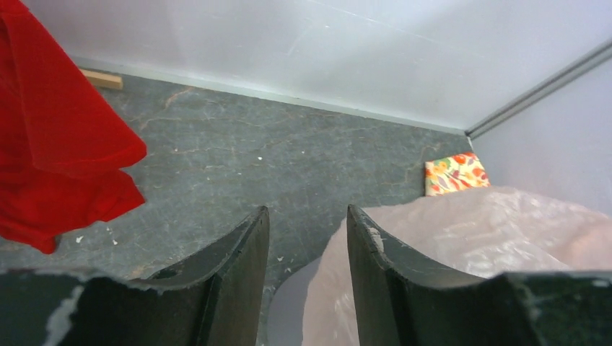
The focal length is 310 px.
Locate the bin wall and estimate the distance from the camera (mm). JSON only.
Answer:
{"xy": [289, 309], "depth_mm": 538}

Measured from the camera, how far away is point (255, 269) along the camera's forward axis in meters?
0.11

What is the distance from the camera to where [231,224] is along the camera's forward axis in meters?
0.56

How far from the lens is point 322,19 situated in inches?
21.93

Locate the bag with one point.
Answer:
(491,237)

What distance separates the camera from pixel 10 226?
40.1cm

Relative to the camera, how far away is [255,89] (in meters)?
0.69

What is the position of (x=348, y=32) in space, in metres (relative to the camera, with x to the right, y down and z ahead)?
(0.070, -0.268, 0.588)

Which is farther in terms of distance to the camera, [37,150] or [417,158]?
[417,158]

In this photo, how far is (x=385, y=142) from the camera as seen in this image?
78.3cm

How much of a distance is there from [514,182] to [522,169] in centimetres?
3.9

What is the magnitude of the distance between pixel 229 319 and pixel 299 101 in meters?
0.69

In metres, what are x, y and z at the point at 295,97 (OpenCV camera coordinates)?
(-0.036, -0.179, 0.729)

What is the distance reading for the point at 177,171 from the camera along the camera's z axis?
1.833ft

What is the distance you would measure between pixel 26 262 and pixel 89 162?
24.5cm

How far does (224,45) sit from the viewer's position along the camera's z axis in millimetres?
589

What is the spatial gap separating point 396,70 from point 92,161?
23.45 inches

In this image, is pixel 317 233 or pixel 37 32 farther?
pixel 317 233

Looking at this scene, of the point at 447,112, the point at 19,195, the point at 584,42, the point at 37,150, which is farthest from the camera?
the point at 447,112
